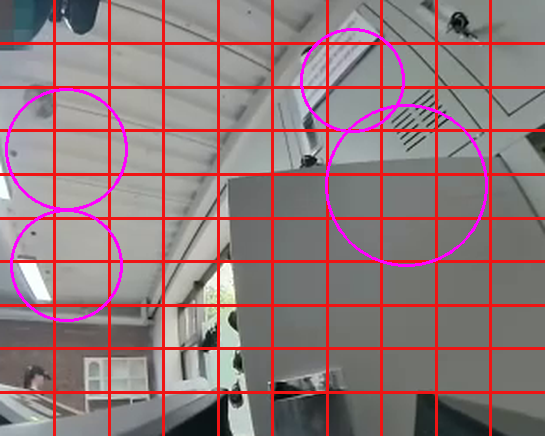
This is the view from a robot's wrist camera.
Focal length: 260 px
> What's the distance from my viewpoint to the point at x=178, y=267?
about 3.14 m
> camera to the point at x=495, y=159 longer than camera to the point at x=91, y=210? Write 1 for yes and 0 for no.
0
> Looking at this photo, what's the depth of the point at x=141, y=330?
about 4.26 m
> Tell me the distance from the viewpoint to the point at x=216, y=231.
about 2.52 m
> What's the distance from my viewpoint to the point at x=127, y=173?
about 2.16 m
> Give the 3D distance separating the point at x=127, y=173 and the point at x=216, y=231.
about 0.92 m
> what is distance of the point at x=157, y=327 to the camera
about 3.97 m
